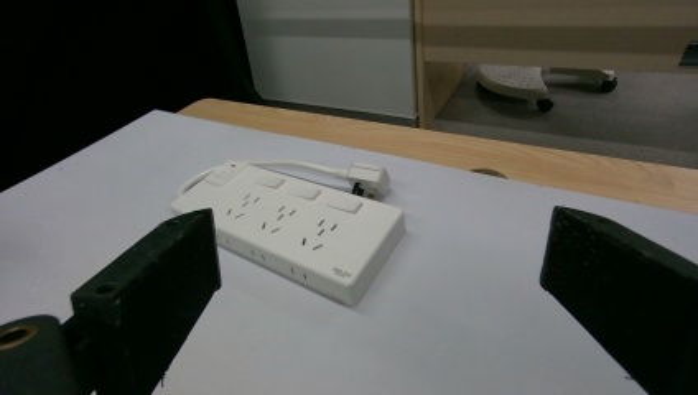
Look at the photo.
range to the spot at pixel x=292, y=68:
173.7 cm
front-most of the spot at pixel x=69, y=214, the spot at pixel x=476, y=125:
The spot at pixel x=69, y=214
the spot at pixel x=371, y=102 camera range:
164.0 cm
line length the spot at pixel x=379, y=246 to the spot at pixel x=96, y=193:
37.1 cm
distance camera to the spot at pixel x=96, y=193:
43.3 cm
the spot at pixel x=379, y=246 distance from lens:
26.8 cm
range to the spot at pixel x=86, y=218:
39.6 cm
